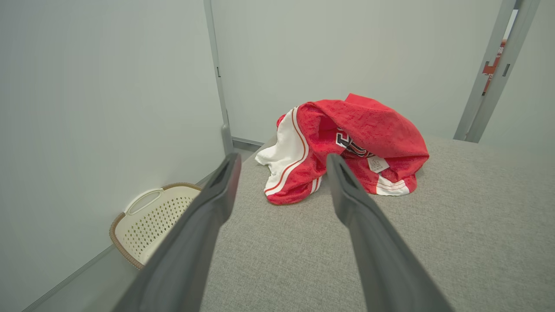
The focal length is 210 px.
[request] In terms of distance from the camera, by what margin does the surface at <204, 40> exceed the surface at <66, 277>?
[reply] Close to 182 millimeters.
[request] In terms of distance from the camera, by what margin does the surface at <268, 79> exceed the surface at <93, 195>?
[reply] Close to 388 millimeters.
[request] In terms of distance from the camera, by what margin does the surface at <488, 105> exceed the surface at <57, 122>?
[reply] Close to 212 millimeters.
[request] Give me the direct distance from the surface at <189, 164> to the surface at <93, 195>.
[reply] About 279 millimeters apart.
